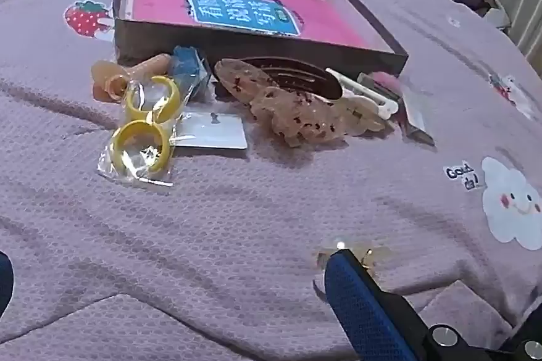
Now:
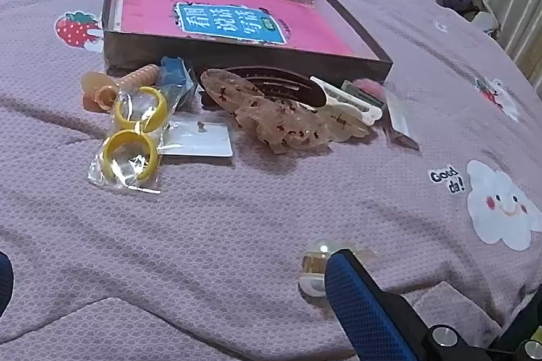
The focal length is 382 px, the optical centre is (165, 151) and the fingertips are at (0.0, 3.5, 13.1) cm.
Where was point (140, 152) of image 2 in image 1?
[152, 143]
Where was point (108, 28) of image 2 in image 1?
[119, 17]
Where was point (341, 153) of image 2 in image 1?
[356, 148]
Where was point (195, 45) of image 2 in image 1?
[209, 35]
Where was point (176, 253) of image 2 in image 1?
[188, 248]
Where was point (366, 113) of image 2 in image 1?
[383, 107]
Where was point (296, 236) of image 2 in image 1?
[311, 232]
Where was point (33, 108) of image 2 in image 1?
[42, 98]
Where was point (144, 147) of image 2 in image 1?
[155, 138]
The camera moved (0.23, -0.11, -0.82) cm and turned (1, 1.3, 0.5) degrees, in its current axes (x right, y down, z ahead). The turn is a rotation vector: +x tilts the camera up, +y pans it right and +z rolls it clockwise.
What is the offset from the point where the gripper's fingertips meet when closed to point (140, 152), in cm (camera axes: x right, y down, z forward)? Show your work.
Same point in image 1: (152, 143)
Lens distortion: small
With the camera's turn undone = (152, 143) rotated by (-1, -1.3, -0.5) degrees = (143, 150)
Disparity in x = 143 - 140 = 3 px, too small to triangulate
Depth ~ 25.6 cm
Right of the camera = (x - centre x) * depth / focal length = (140 - 165) * 25.6 / 382 = -1.7 cm
Down from the camera = (y - centre y) * depth / focal length = (152 - 151) * 25.6 / 382 = 0.1 cm
Offset = (right, down, depth) - fingertips = (-1.7, 0.1, 25.6) - (0.0, 3.5, 13.1) = (-1.7, -3.4, 12.5) cm
Between the fingers? no
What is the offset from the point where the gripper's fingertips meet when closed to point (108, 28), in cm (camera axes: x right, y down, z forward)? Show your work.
Same point in image 1: (119, 17)
Lens distortion: small
With the camera's turn undone = (119, 17) rotated by (-1, -1.3, -0.5) degrees = (109, 24)
Disparity in y = 24 - 28 = -4 px, too small to triangulate
Depth ~ 33.3 cm
Right of the camera ~ -5.2 cm
Down from the camera ~ -11.2 cm
Offset = (right, down, depth) - fingertips = (-5.2, -11.2, 33.3) - (0.0, 3.5, 13.1) = (-5.2, -14.7, 20.2) cm
Between the fingers? no
